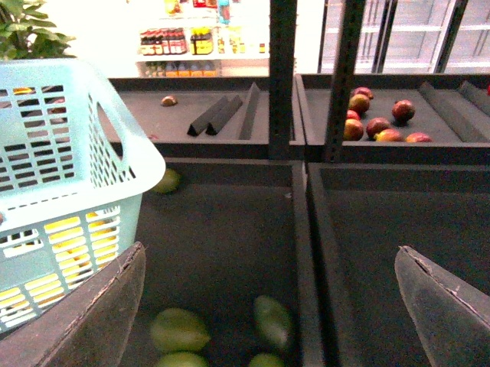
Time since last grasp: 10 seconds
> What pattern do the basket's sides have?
The basket's sides have a grid of rectangular openings.
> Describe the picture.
A pale green and white basket sits at the left of dark produce bins holding a few green and red items, with bottles on a shelf behind and two gripper fingers in front.
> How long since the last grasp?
10 seconds
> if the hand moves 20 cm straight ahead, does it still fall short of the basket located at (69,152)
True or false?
True.
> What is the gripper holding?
The gripper doesn't appear to be holding anything.
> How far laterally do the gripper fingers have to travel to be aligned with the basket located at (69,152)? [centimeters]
left by 26.9
